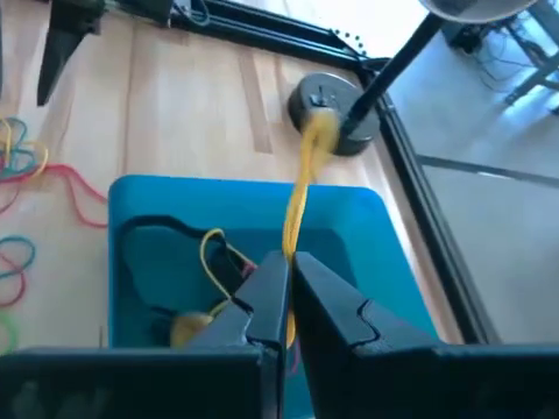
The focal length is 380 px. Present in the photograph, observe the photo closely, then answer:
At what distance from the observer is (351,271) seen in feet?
1.317

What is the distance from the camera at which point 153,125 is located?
40.1cm

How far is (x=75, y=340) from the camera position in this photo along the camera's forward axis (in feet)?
0.879

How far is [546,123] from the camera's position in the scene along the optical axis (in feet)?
9.951

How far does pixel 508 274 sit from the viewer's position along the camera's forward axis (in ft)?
6.115

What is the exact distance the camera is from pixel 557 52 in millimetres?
2674

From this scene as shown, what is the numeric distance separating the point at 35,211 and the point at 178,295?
0.138 m

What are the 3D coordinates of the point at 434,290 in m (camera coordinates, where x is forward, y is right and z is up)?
(0.434, 0.174, -0.091)

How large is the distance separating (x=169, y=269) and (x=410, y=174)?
0.342 metres

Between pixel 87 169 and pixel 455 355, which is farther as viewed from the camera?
pixel 87 169

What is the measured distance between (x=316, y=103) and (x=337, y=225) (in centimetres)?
17.1

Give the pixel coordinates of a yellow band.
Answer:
[301, 191]

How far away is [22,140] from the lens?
1.086ft

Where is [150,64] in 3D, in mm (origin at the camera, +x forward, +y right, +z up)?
(449, -156, 175)

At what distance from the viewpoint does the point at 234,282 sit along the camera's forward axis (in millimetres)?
324

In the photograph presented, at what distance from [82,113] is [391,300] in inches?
13.96

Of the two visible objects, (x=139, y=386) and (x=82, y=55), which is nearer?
(x=139, y=386)

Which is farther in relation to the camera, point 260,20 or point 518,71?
point 518,71
